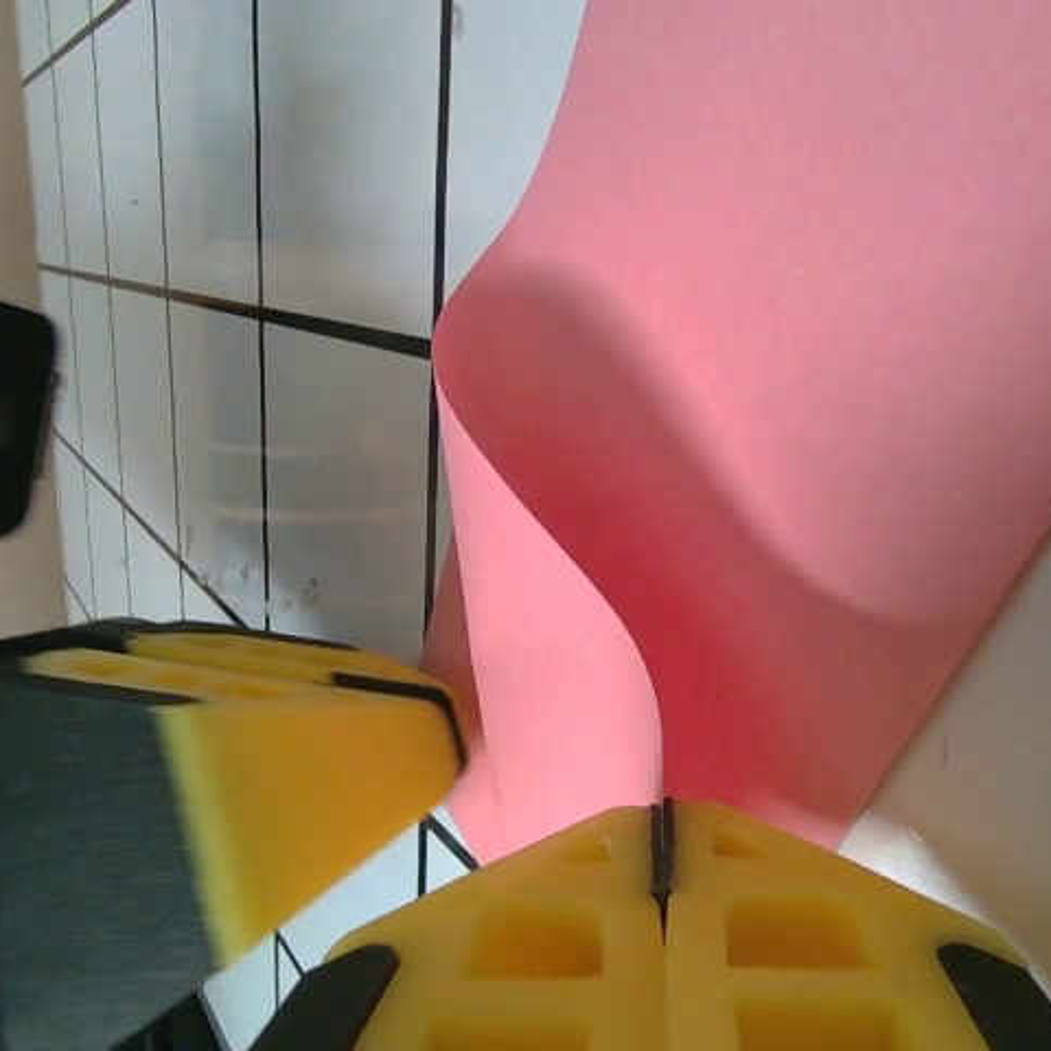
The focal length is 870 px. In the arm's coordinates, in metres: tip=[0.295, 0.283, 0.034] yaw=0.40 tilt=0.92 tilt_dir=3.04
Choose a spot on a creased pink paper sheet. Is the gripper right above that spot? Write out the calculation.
Creased pink paper sheet: pixel (844, 272)
Spot straight below the gripper: (784, 806)
Offset right in the image ≈ 0.010 m
Offset up in the image ≈ 0.062 m
Image right, in the arm's axes = (cos(yaw), sin(yaw)) = (cos(0.40), sin(0.40)) = (0.921, 0.389)
Image up, in the arm's axes = (-sin(yaw), cos(yaw)) = (-0.389, 0.921)
Move = offset right × image right + offset up × image up = 0.010 × (0.921, 0.389) + 0.062 × (-0.389, 0.921) = (-0.015, 0.061) m
Goal = tip + move = (0.295, 0.283) + (-0.015, 0.061) = (0.280, 0.344) m
Distance to move = √((-0.015)² + 0.061²) = 0.063 m
Lined up (within 0.02 m)? 0.063 ≥ 0.02, so no
